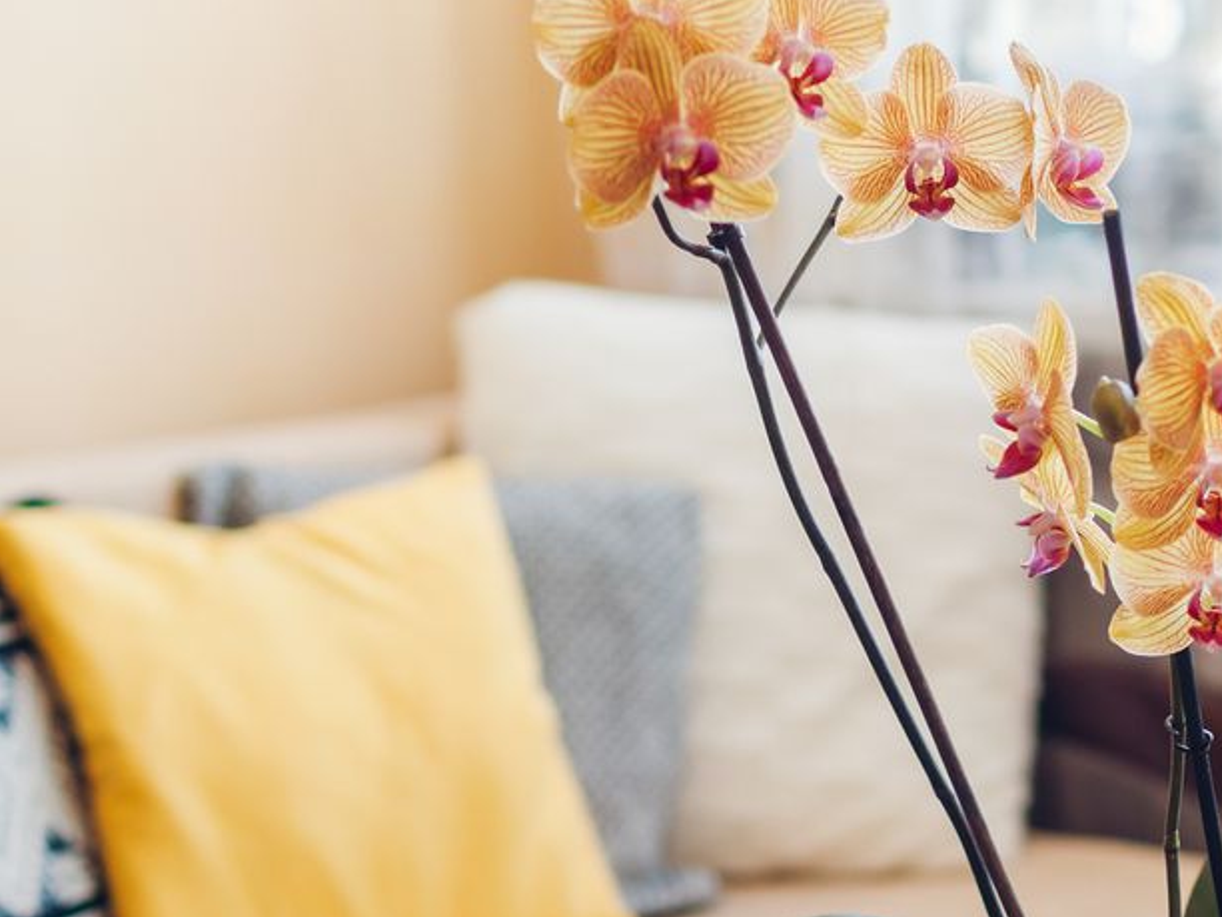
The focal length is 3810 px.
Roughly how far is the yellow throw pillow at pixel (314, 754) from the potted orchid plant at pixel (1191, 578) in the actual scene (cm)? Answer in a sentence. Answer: I get 94 cm.
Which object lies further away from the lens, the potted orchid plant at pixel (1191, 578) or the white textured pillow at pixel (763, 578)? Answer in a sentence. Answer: The white textured pillow sits farther back.
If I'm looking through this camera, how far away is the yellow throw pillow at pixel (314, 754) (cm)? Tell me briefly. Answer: About 248 cm.
